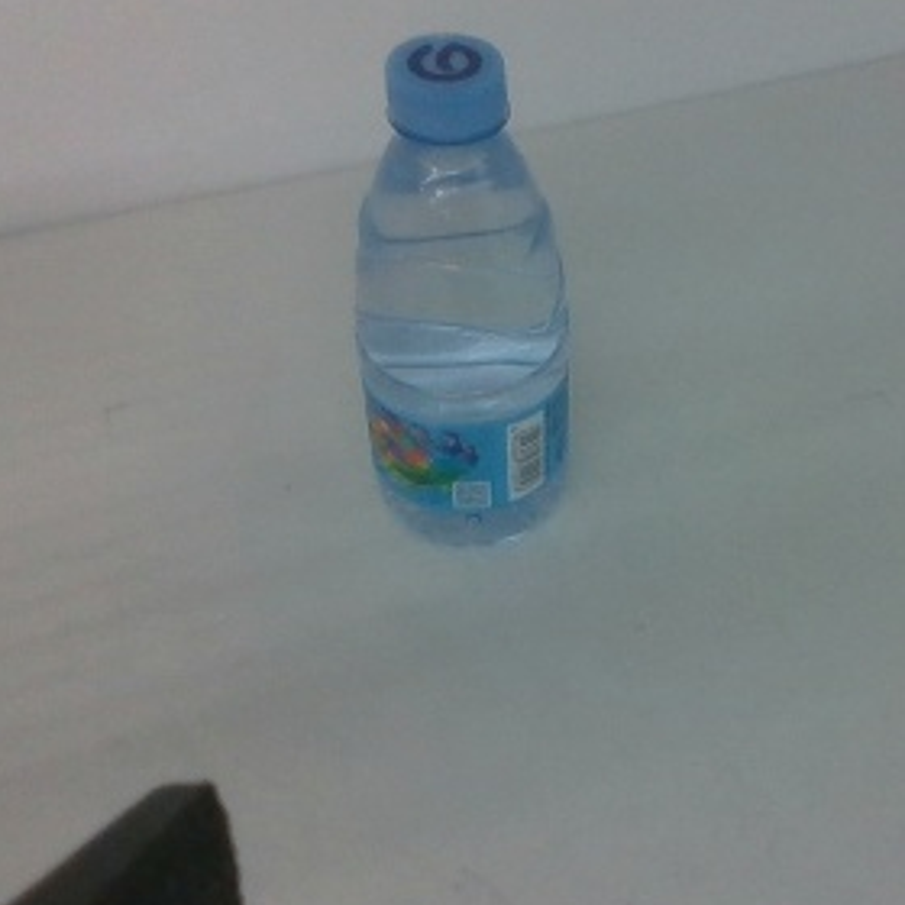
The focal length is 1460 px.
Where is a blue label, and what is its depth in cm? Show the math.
Position in the image: (467, 457)
Opposite edges: (372, 456), (563, 447)
Span in pixels = √((563 − 372)² + (456 − 447)²) = 191 px
True span ≈ 6.1 cm
Distance from the camera = focal length × true span / span in pixels = 1460 × 6.1 / 191 = 46.6 cm
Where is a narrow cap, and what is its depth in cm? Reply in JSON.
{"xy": [444, 66], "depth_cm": 39.6}
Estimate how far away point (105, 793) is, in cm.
42.1
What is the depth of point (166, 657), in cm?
45.6
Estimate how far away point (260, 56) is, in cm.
58.8
